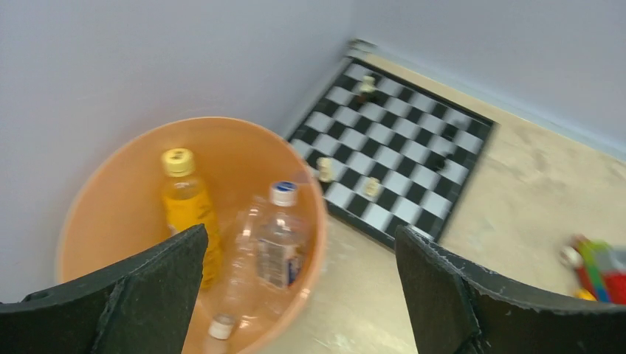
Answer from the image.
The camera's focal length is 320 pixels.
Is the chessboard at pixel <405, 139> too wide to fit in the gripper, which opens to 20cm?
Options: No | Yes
Yes

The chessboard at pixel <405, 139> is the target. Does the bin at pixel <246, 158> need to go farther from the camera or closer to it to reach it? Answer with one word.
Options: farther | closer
farther

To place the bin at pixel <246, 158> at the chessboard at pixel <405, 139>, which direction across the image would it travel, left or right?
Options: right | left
right

